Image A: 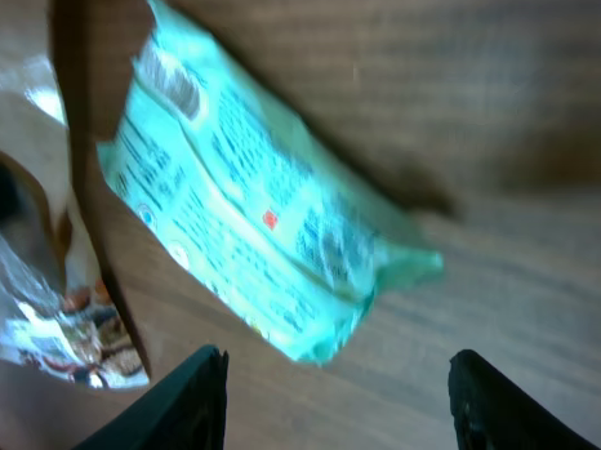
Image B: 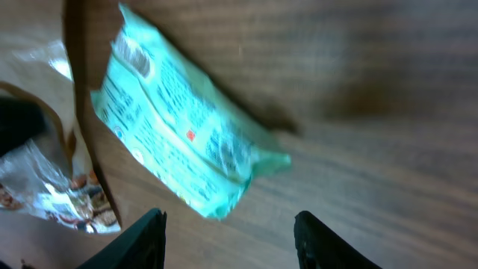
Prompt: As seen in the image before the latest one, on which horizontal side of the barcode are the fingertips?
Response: right

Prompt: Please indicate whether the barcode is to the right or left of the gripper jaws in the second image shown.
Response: left

